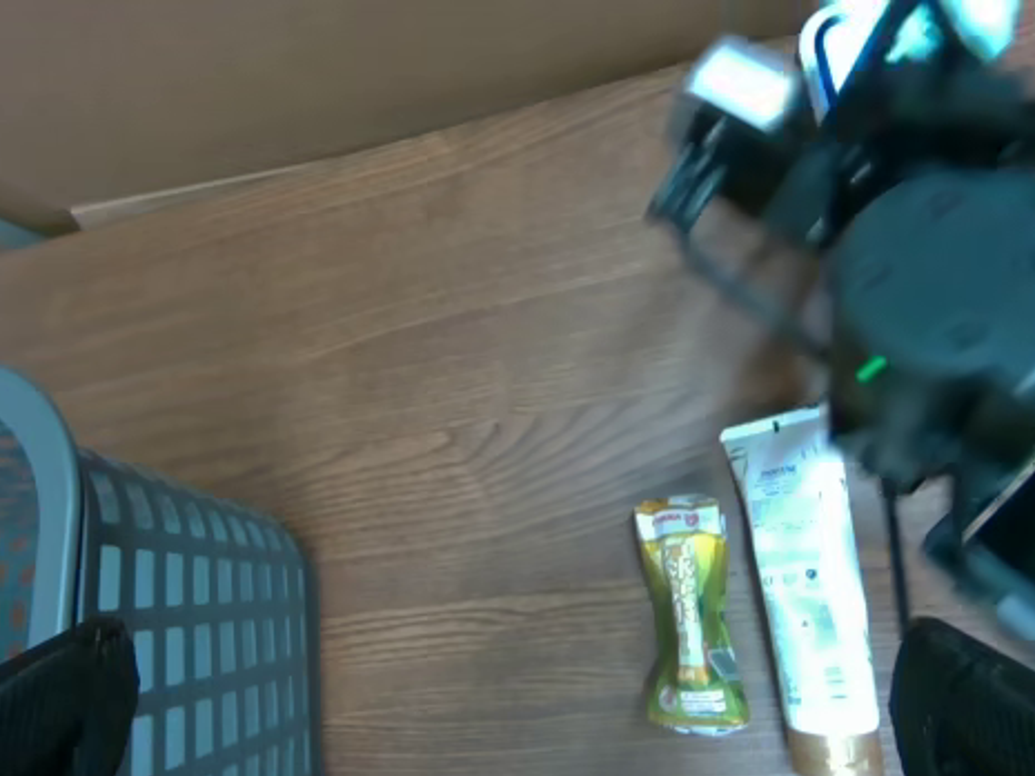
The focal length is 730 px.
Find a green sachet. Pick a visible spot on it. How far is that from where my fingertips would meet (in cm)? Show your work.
Where the fingertips would meet: at (495, 657), depth ≈ 9.5 cm
Green sachet: at (691, 619), depth ≈ 40.7 cm
Forward = object depth − fingertip depth = 40.7 − 9.5 = 31.2 cm
Right of the fingertips ≈ 10.7 cm
Down from the fingertips ≈ 8.9 cm
Total distance = √(forward² + right² + down²) = √(31.2² + 10.7² + 8.9²) = 34.2 cm
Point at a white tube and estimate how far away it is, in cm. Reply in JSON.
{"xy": [809, 601], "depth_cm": 41.1}
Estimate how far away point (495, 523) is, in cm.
51.0
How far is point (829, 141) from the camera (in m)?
0.284
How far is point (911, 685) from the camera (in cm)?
8.3
